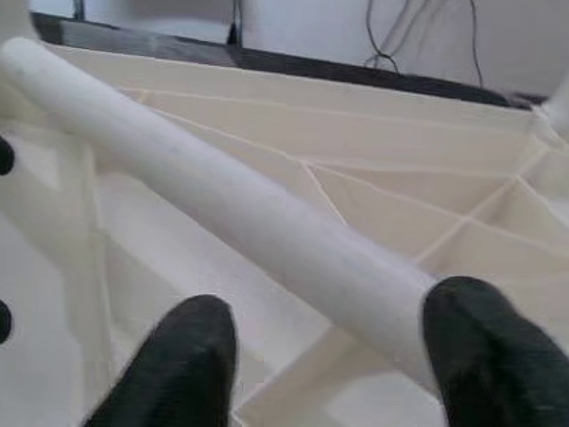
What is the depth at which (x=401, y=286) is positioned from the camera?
0.136 metres

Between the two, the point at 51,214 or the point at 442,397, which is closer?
the point at 442,397

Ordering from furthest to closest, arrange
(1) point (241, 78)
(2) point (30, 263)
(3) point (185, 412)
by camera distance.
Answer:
(1) point (241, 78), (2) point (30, 263), (3) point (185, 412)

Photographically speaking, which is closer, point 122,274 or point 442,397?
point 442,397

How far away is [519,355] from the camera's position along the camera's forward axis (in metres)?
0.069

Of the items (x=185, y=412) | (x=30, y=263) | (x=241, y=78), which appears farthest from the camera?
(x=241, y=78)

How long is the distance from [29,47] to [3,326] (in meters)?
0.156

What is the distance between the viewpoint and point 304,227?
156mm

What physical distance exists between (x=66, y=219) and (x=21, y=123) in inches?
3.23

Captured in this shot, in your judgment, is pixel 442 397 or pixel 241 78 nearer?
pixel 442 397

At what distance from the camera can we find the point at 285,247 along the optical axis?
0.513ft

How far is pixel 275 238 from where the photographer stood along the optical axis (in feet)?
0.520

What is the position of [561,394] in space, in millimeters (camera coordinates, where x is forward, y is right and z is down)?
(63, 32, 21)

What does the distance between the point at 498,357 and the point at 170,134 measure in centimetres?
15.1

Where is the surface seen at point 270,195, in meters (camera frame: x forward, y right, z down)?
(0.167, -0.004, -0.005)

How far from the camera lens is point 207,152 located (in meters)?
0.188

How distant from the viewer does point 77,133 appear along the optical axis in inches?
8.74

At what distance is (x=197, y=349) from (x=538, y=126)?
0.474 meters

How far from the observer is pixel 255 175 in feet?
0.578

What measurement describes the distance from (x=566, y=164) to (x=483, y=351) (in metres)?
0.422

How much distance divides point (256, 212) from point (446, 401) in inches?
3.54

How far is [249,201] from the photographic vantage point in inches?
6.59

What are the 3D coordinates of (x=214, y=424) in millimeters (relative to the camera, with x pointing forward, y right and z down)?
(77, -10, 30)
